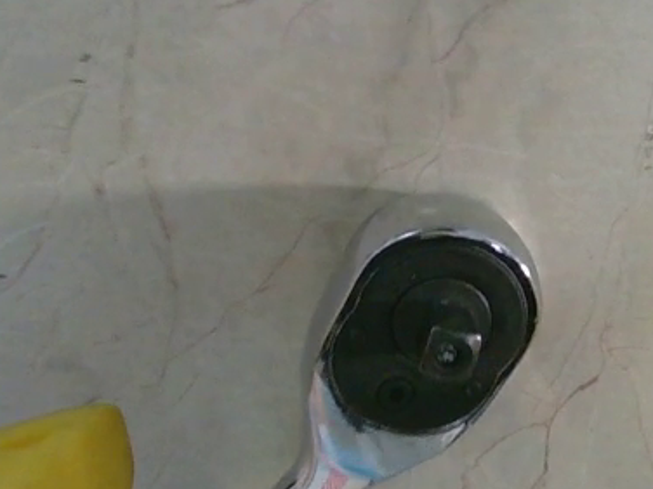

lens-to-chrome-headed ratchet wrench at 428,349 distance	3 inches
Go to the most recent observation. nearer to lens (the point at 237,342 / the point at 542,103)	The point at 542,103
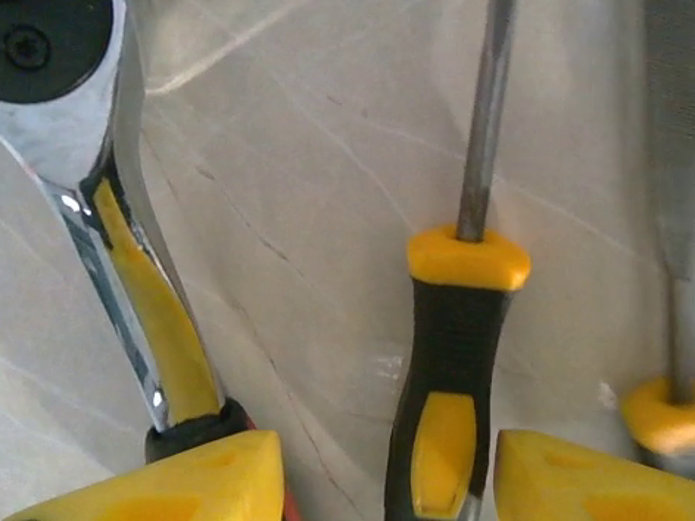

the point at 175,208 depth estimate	4 inches
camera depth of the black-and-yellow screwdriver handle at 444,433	3 inches
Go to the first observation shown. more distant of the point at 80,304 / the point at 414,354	The point at 80,304
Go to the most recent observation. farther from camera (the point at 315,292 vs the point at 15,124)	The point at 315,292
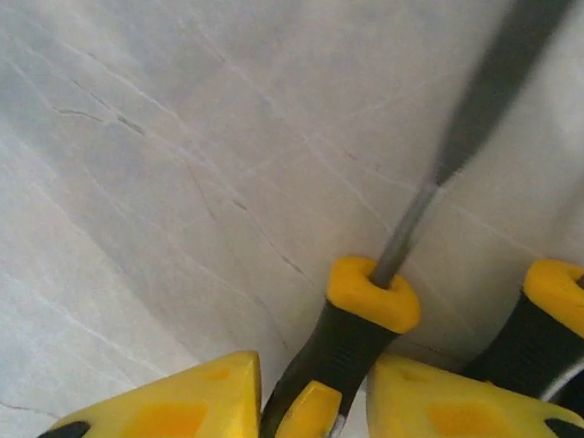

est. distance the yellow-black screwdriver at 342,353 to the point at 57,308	3 inches
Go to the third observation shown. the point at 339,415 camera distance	3 inches
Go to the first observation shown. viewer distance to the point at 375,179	4 inches
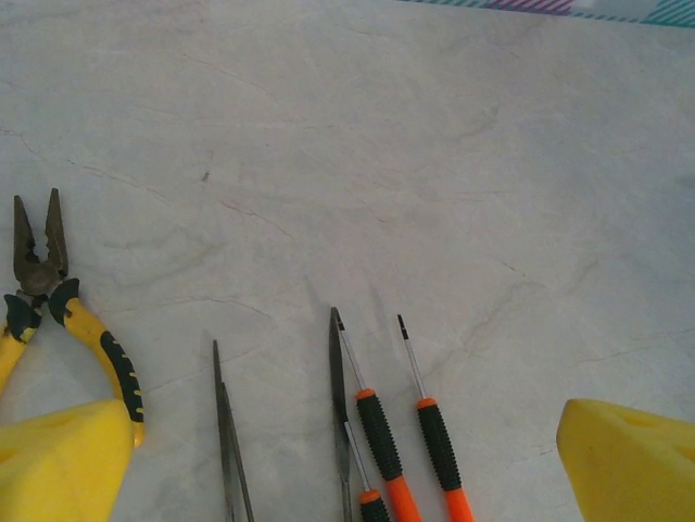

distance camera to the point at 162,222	10 inches
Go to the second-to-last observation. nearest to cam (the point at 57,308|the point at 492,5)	The point at 492,5
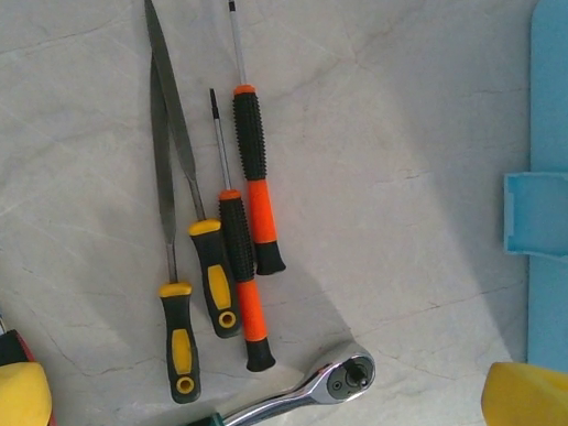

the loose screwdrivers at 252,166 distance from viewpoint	8 inches
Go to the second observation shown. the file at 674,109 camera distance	3 inches
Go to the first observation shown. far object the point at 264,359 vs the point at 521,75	The point at 264,359
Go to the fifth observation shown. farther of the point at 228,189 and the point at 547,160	The point at 547,160
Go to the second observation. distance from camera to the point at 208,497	3 inches
